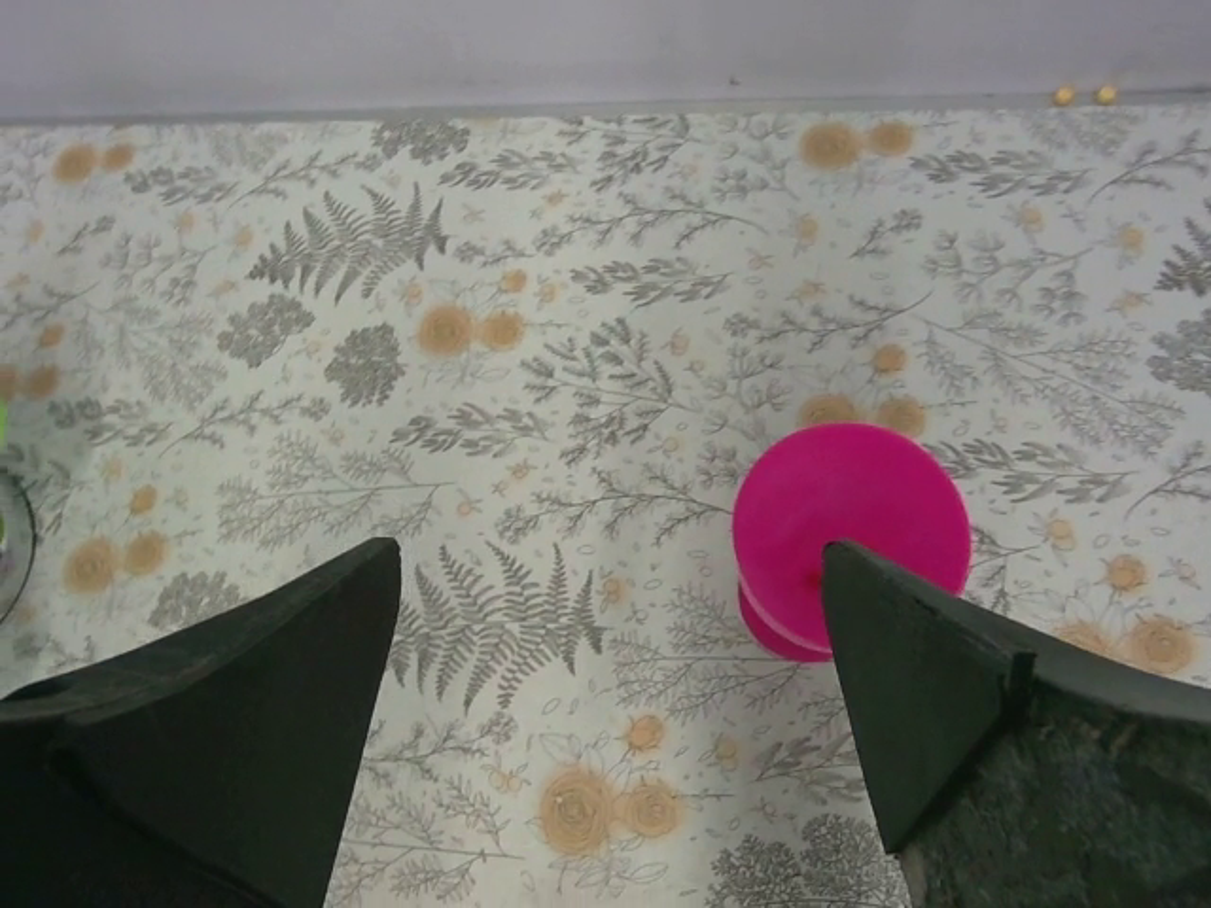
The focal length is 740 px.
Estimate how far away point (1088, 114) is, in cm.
48.3
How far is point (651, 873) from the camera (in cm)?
39.0
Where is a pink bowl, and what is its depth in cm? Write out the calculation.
Position in the image: (859, 483)
Edge pixels: (740, 581), (947, 476)
Apparent size = √((947 − 740)² + (581 − 476)²) = 232 px
True size ≈ 8.3 cm
Distance from the camera = focal length × true size / apparent size = 740 × 8.3 / 232 = 26.5 cm
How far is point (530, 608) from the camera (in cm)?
44.3
